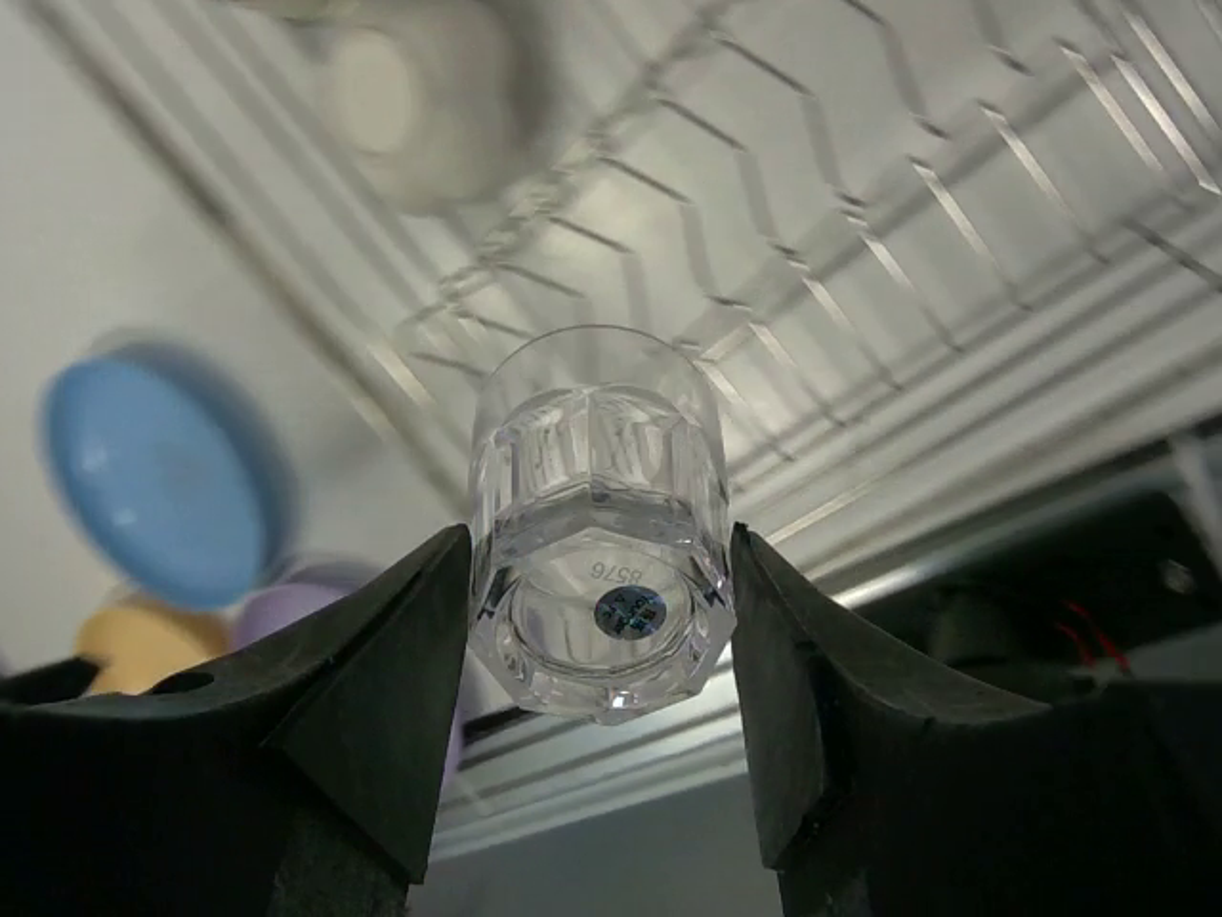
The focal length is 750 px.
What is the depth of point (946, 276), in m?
0.327
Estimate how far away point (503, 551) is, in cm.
13.5
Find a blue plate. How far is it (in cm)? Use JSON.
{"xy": [155, 476], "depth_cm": 56.3}
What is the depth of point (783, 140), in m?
0.328
